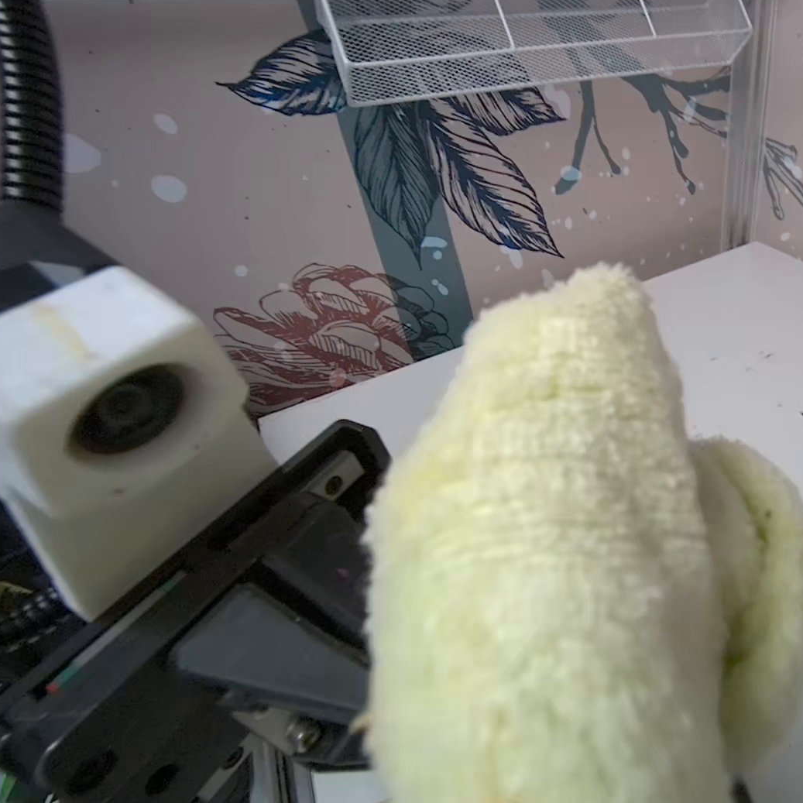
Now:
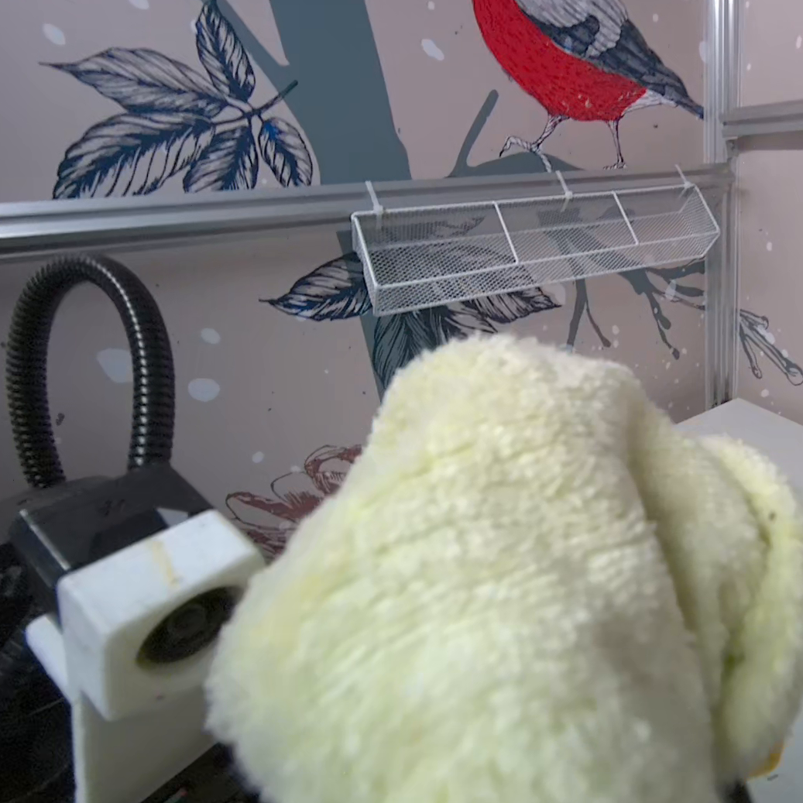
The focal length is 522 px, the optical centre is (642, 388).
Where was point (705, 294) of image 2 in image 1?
[728, 118]
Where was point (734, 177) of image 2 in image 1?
out of view
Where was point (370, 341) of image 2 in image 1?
[351, 146]
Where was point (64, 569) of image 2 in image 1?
moved
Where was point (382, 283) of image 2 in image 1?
[353, 62]
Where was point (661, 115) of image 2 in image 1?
out of view
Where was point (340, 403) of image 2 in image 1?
[324, 217]
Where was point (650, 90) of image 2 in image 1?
out of view
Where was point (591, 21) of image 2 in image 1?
out of view
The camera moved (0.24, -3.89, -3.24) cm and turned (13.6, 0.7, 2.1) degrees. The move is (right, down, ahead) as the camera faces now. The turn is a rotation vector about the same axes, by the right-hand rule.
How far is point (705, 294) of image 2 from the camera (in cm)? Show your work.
Match in image 1: (728, 118)
Lens distortion: small, but non-square pixels can throw off triangulation
Estimated depth ≈ 88.9 cm
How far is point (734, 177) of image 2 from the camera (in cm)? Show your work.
Match in image 1: out of view, so can't triangulate
Estimated depth ≈ 80.9 cm
